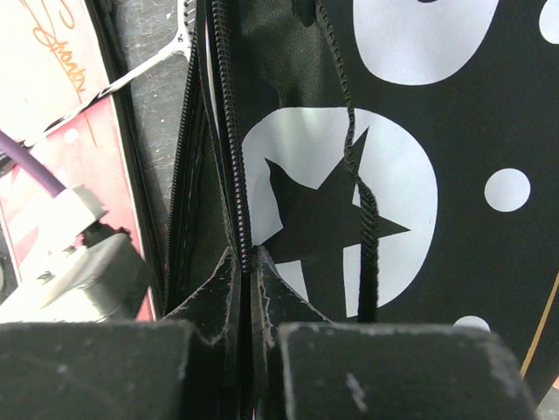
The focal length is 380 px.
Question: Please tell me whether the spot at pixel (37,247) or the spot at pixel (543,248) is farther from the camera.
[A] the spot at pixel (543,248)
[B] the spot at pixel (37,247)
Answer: B

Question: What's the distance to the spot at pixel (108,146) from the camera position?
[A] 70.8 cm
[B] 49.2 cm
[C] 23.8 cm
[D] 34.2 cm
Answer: D

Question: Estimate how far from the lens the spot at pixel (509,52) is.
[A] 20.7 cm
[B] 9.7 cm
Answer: A

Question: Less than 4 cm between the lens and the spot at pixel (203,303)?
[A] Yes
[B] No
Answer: B

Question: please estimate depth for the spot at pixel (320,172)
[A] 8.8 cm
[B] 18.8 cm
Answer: B

